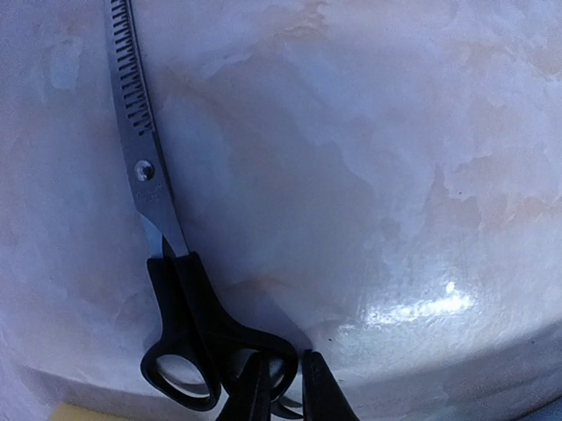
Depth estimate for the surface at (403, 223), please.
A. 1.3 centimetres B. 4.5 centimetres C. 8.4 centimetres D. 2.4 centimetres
C
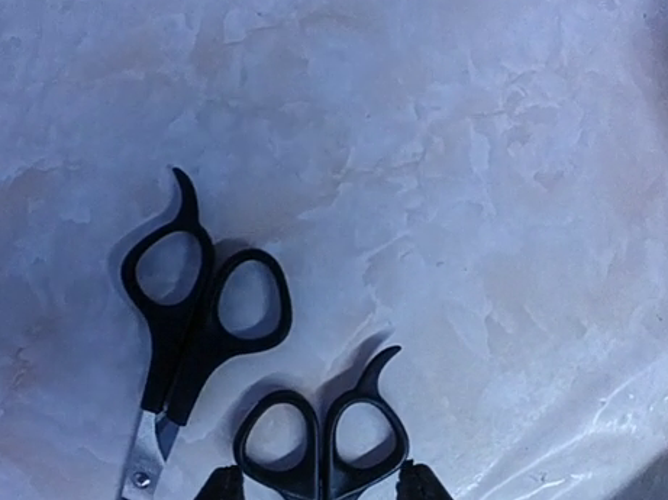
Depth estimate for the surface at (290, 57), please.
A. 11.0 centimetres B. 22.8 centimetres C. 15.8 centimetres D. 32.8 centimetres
C
